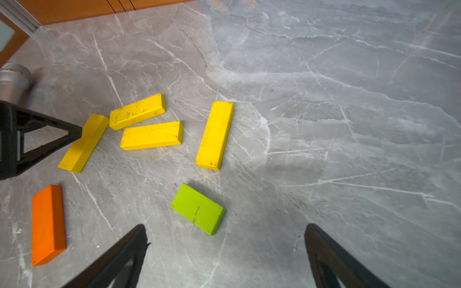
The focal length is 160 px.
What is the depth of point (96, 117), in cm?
27.3
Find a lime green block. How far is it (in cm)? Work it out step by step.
Position in the image: (191, 204)
Edges: (175, 196), (219, 222)
Size in pixels = sqrt((219 - 175)^2 + (222 - 196)^2) = 51 px
Real size: about 5.9 cm
Depth = focal length * real size / size in pixels = 160 * 5.9 / 51 = 18.5 cm
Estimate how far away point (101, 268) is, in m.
0.064
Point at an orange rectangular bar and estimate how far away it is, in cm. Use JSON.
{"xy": [48, 233], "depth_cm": 20.1}
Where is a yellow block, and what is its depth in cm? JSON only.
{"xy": [74, 160], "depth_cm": 24.0}
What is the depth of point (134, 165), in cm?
23.4
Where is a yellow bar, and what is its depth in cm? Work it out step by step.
Position in the image: (141, 110)
Edges: (109, 122), (164, 101)
Size in pixels = sqrt((164 - 109)^2 + (122 - 101)^2) = 59 px
Real size: about 9.5 cm
Depth = focal length * real size / size in pixels = 160 * 9.5 / 59 = 25.8 cm
